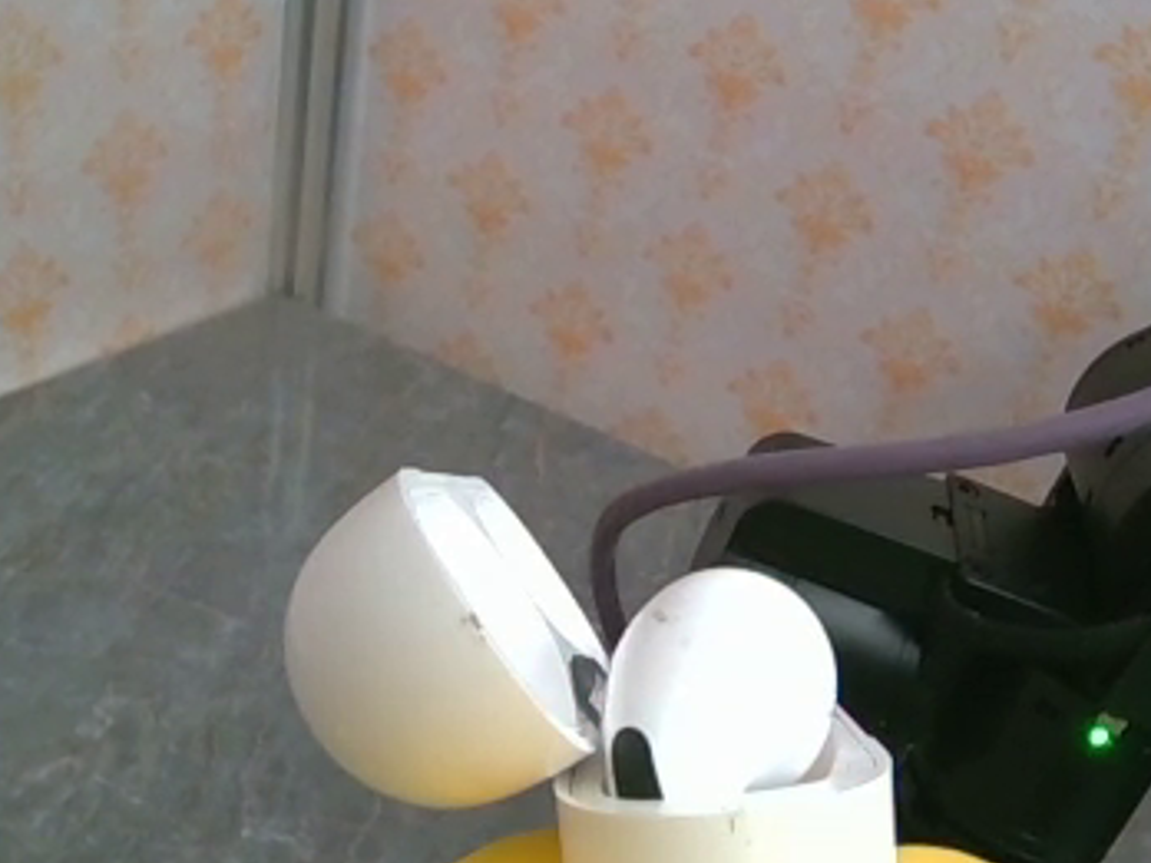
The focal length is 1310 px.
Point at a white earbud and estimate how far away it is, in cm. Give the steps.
Location: (725, 672)
Endpoints: (606, 691), (835, 691)
Apparent span = 835 - 606 = 229 px
Actual span ≈ 1.5 cm
Distance from the camera = focal length × actual span / apparent span = 1310 × 1.5 / 229 = 8.6 cm
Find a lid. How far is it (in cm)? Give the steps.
Location: (448, 656)
Endpoints: (345, 516), (527, 788)
Apparent span = √((527 - 345)² + (788 - 516)²) = 327 px
Actual span ≈ 2.0 cm
Distance from the camera = focal length × actual span / apparent span = 1310 × 2.0 / 327 = 8.0 cm
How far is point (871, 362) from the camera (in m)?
0.753
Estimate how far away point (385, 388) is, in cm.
76.6
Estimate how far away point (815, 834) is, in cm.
7.3
